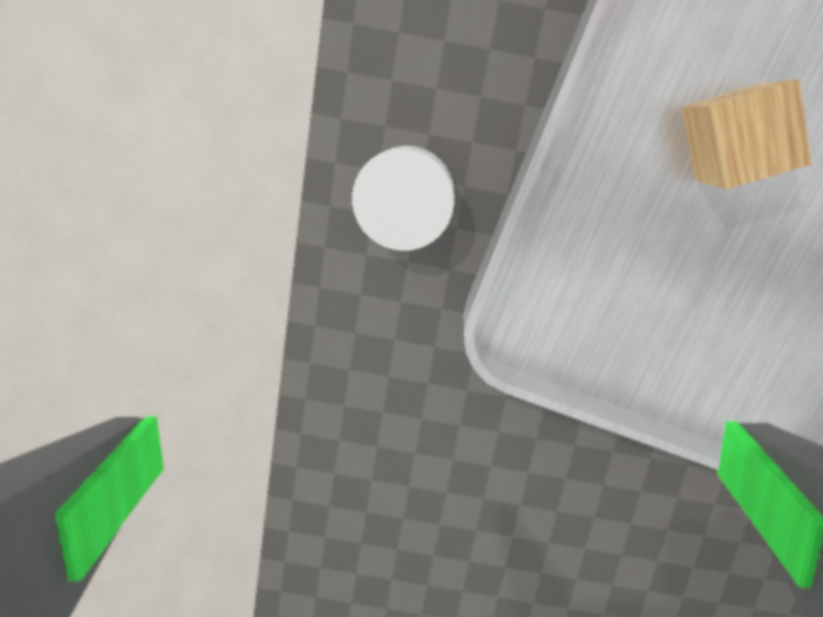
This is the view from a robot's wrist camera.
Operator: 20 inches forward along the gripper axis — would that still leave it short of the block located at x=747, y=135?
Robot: No.
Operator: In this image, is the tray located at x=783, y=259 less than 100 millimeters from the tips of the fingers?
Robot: No.
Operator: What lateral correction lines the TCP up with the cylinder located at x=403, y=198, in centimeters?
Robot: 2 centimeters to the left.
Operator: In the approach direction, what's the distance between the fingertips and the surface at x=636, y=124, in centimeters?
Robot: 21 centimeters.
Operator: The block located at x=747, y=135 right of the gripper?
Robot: Yes.
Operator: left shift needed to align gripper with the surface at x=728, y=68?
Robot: No.
